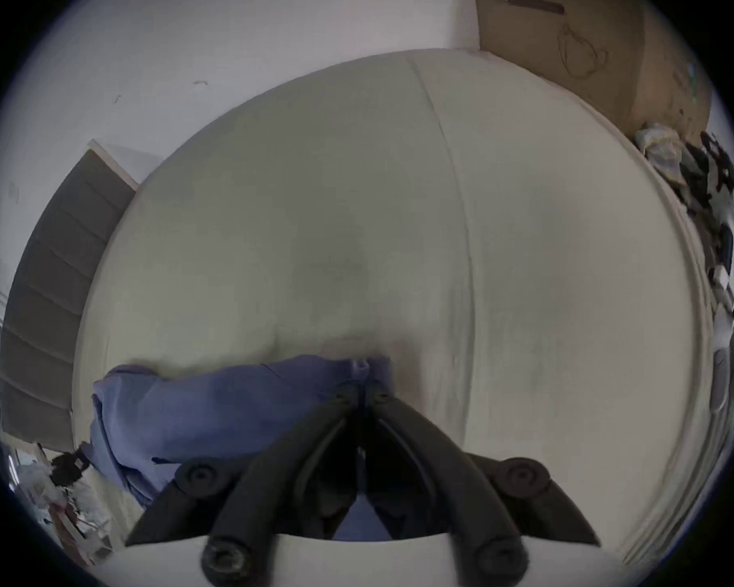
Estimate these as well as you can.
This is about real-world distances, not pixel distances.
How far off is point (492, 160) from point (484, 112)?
9.8 centimetres
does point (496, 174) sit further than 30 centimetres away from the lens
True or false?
false
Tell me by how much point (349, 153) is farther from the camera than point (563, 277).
7.4 centimetres
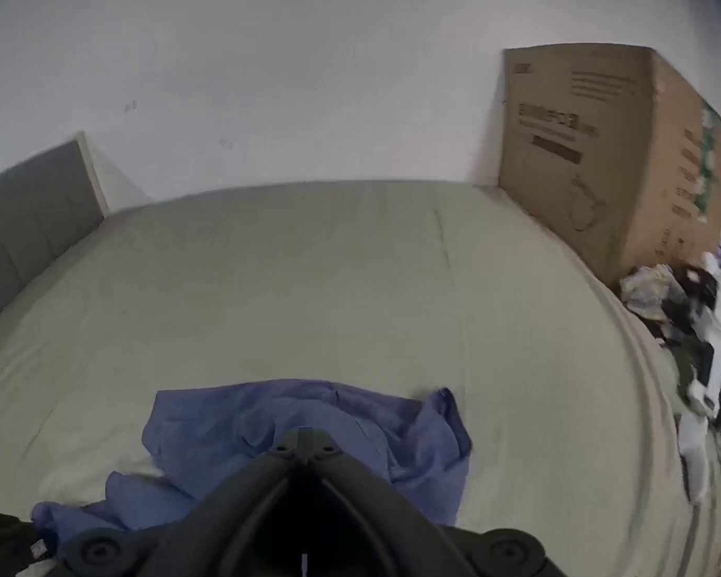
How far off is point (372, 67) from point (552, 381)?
89.0 centimetres
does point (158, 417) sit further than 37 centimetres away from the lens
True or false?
false
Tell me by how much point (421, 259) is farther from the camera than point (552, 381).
20.6 centimetres
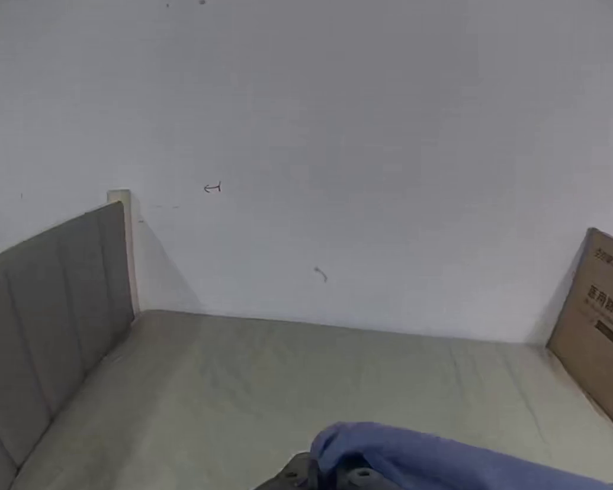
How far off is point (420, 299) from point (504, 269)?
30.2 centimetres
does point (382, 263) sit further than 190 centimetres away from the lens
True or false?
false
